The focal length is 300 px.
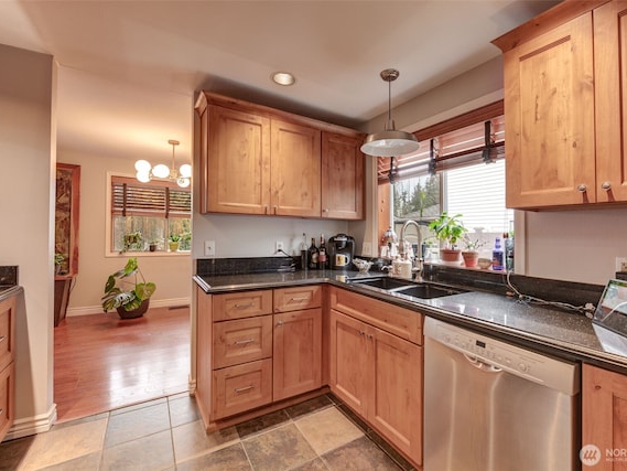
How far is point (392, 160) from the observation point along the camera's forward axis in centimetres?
264

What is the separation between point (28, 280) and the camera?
1.93m

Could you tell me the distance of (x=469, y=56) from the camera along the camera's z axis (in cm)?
182

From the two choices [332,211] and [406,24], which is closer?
[406,24]

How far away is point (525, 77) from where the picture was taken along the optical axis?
52.9 inches

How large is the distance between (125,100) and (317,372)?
2778 mm

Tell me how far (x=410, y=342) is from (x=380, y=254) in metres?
1.29

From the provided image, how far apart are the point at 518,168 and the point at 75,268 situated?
538 centimetres

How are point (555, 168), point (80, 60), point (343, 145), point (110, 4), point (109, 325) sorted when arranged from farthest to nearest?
point (109, 325)
point (343, 145)
point (80, 60)
point (110, 4)
point (555, 168)

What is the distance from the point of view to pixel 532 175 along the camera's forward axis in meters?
1.32

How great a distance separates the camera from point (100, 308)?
4580mm

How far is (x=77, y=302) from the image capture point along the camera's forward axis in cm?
447

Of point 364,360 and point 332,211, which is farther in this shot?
point 332,211

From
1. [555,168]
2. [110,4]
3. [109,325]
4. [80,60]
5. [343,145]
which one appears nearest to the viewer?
[555,168]

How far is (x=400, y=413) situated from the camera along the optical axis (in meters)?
1.58

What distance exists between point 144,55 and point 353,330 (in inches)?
87.1

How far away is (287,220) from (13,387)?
2.09 meters

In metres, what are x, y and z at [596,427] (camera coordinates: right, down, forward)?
(0.88, 0.59, 0.87)

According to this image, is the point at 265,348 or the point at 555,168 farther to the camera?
the point at 265,348

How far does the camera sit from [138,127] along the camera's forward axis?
3308 mm

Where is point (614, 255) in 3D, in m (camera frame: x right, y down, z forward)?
(1.42, 0.09, 1.32)

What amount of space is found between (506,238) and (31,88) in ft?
10.3

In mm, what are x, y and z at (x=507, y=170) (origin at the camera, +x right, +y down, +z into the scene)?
(969, -324, 1424)
